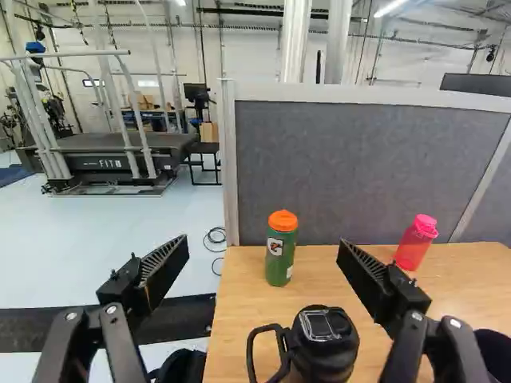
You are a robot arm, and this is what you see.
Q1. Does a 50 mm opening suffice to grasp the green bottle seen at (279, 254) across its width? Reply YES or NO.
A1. NO

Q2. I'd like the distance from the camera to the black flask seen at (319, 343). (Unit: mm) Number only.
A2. 177

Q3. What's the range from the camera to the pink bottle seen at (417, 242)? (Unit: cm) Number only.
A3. 52.7

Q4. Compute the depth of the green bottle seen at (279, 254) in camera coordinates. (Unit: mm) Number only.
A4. 456

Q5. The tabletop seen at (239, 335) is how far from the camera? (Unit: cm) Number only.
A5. 40.1

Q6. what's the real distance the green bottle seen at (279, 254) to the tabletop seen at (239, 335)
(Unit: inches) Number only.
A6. 7.4

